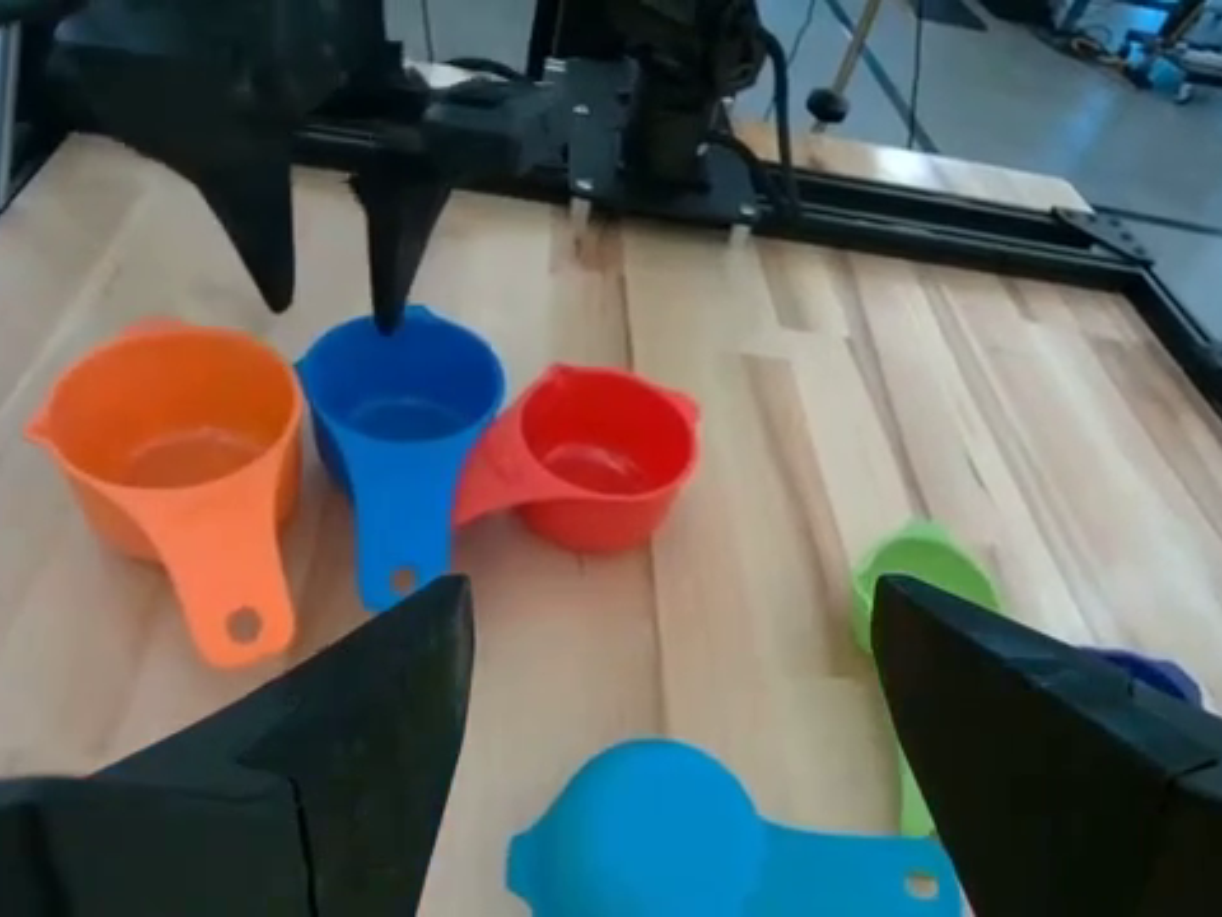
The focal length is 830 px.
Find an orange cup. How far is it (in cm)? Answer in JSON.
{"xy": [169, 419], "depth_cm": 34.2}
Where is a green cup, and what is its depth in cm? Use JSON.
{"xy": [922, 551], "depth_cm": 35.0}
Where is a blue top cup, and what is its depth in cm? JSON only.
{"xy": [406, 385], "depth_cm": 37.9}
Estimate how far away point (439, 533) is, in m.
0.30
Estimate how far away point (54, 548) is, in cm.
30.6
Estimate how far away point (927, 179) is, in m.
0.67
